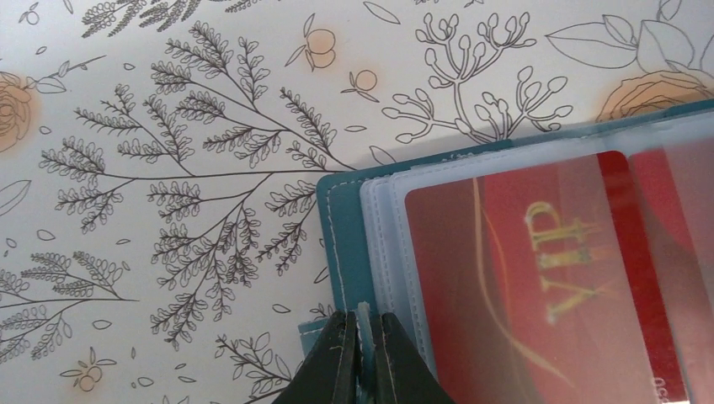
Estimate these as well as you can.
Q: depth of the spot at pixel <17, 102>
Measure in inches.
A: 5.1 inches
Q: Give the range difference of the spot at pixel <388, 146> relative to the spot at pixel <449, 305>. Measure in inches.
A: 0.8 inches
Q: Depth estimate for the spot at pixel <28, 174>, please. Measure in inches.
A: 5.0 inches
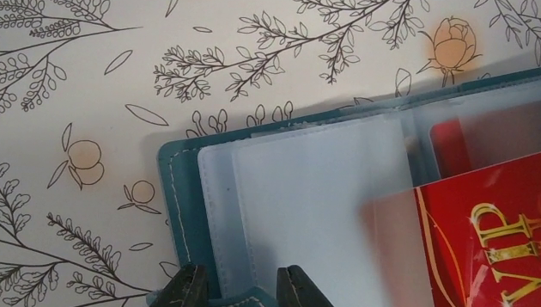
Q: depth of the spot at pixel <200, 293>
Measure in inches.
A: 3.4 inches
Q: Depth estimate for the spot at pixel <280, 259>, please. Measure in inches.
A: 4.4 inches
